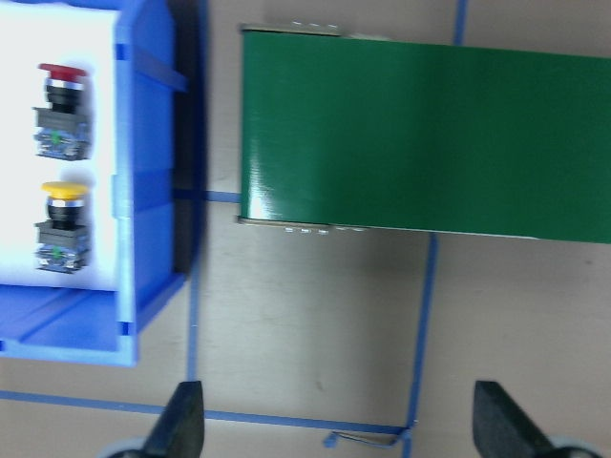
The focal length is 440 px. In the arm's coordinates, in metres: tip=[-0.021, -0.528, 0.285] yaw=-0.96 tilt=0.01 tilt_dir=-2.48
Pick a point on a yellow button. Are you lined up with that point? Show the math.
Yellow button: pixel (60, 190)
Going straight down, the gripper lands at: (322, 251)
Error right in the image ≈ -0.228 m
Error up in the image ≈ 0.069 m
Image right, in the arm's axes = (cos(yaw), sin(yaw)) = (cos(-0.96), sin(-0.96)) = (0.574, -0.819)
Image up, in the arm's axes = (-sin(yaw), cos(yaw)) = (0.819, 0.574)
Move = error right × image right + error up × image up = -0.228 × (0.574, -0.819) + 0.069 × (0.819, 0.574) = (-0.074, 0.226) m
New position = tip + move = (-0.021, -0.528) + (-0.074, 0.226) = (-0.095, -0.302) m
Length of the move = √((-0.074)² + 0.226²) = 0.238 m
Lined up (within 0.02 m)? 0.238 ≥ 0.02, so no
